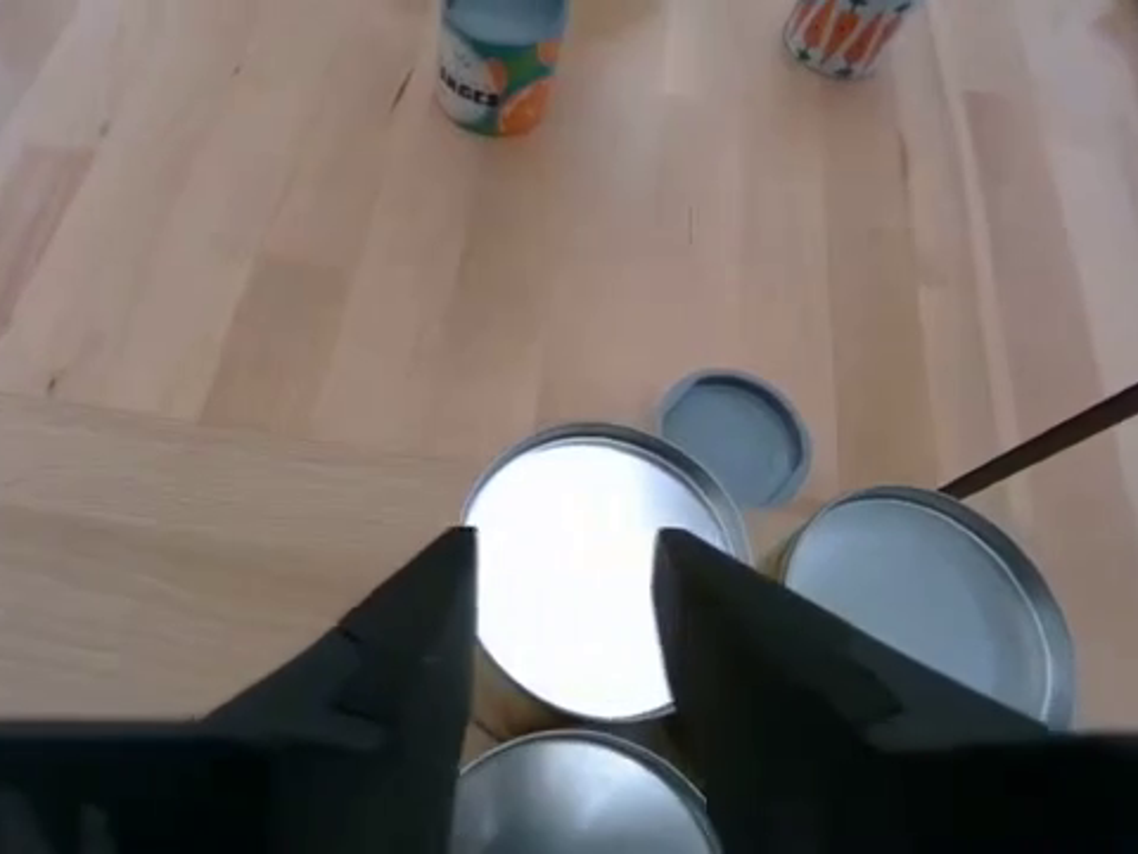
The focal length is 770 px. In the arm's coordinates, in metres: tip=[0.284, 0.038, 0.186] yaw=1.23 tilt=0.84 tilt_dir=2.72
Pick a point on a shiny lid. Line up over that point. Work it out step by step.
Shiny lid: at (584, 570)
Spot straight below the gripper: (518, 639)
Offset right in the picture ~ 0.015 m
Offset up in the picture ~ 0.015 m
Picture right, in the arm's axes = (cos(yaw), sin(yaw)) = (cos(1.23), sin(1.23)) = (0.334, 0.942)
Picture up, in the arm's axes = (-sin(yaw), cos(yaw)) = (-0.942, 0.334)
Move = offset right * picture right + offset up * picture up = 0.015 * (0.334, 0.942) + 0.015 * (-0.942, 0.334) = (-0.009, 0.019) m
Target = tip + move = (0.284, 0.038) + (-0.009, 0.019) = (0.275, 0.057) m
Distance to move = sqrt((-0.009)**2 + 0.019**2) = 0.021 m
Lined up before the move (within 0.02 m)? 0.021 >= 0.02, so no
